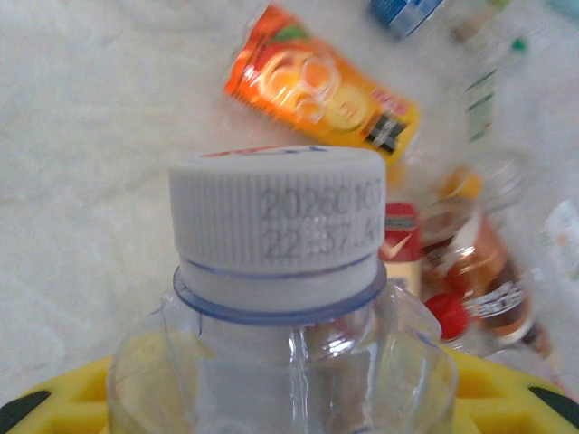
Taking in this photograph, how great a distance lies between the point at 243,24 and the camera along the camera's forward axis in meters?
0.28

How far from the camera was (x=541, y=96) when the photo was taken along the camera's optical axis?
0.41 meters

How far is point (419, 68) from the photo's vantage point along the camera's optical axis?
1.129 feet

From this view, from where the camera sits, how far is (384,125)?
0.23 m

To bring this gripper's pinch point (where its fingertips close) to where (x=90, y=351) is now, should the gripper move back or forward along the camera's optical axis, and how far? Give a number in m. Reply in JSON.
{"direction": "forward", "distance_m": 0.100}

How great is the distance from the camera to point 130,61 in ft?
0.78

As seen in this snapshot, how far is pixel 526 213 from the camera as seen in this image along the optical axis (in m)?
0.28

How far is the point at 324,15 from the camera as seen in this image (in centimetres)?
31.3

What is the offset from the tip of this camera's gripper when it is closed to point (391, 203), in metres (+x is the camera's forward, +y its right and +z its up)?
(0.118, 0.063, 0.044)

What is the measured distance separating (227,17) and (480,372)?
0.29 m

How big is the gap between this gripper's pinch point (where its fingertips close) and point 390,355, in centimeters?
2.9

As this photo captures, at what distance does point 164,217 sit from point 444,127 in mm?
272

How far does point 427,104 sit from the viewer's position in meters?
0.34

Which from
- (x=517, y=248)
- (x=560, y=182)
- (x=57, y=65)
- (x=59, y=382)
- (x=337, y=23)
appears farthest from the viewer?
(x=560, y=182)

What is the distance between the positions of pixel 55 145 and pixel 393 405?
22.7 centimetres

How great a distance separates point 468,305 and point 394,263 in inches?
3.74

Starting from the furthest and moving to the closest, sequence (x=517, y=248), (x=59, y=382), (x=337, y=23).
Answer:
1. (x=337, y=23)
2. (x=517, y=248)
3. (x=59, y=382)

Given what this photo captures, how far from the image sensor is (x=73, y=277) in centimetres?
19.8

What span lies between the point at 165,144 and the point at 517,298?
0.26m

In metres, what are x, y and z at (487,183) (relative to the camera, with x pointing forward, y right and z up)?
(0.293, 0.168, 0.028)

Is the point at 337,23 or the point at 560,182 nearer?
the point at 337,23

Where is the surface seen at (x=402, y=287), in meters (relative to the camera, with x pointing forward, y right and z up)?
(0.198, 0.066, -0.039)

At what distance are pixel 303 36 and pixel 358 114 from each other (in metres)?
0.06

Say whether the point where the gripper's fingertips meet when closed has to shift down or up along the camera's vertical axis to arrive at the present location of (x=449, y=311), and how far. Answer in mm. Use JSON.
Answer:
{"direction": "down", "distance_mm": 27}

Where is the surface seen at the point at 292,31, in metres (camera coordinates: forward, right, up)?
(0.219, 0.005, 0.116)

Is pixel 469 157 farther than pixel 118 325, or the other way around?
pixel 469 157

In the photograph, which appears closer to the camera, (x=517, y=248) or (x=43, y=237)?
(x=43, y=237)
